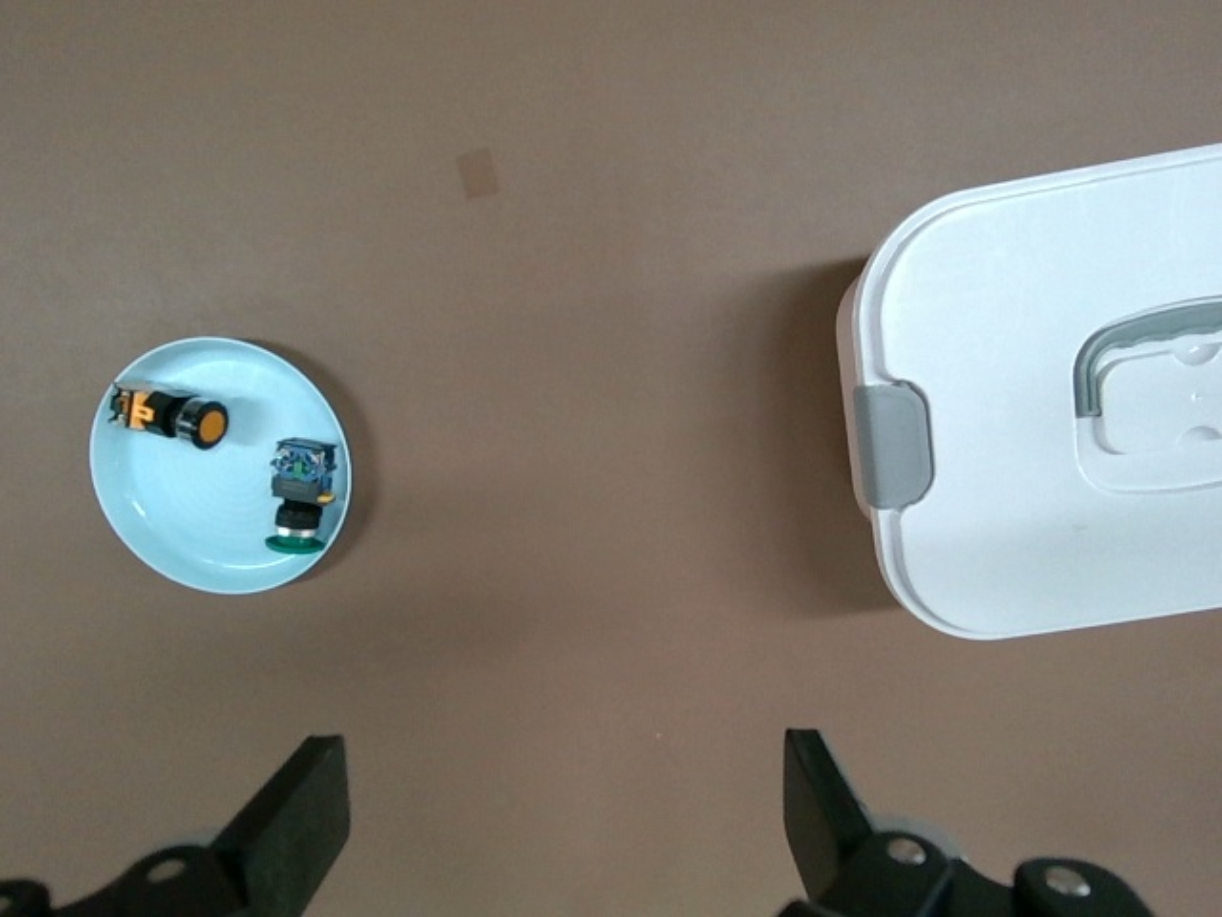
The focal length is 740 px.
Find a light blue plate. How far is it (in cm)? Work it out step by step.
Location: (193, 511)
Edge pixels: (220, 339), (220, 593)
Size in the image = 593 - 339 = 254 px
Actual size ≈ 18.5 cm
Depth = focal length · actual size / size in the image = 740 · 18.5 / 254 = 53.9 cm
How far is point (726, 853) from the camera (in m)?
0.59
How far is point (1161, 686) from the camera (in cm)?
56.5
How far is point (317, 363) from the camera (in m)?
0.53
